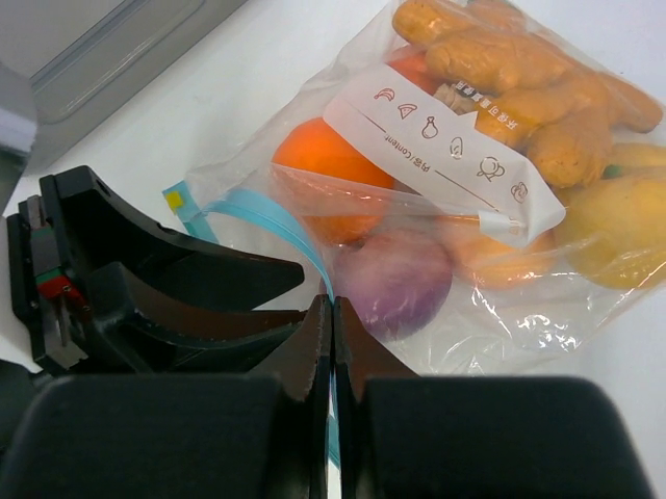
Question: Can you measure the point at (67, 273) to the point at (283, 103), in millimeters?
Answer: around 229 mm

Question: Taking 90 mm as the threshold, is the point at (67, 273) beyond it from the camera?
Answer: yes

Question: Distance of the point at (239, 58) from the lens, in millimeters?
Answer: around 318 mm

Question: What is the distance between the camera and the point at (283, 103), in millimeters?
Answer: around 308 mm

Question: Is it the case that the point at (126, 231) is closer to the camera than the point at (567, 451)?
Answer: no

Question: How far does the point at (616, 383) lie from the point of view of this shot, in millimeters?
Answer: around 253 mm

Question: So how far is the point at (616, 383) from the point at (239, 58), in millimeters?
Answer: around 351 mm

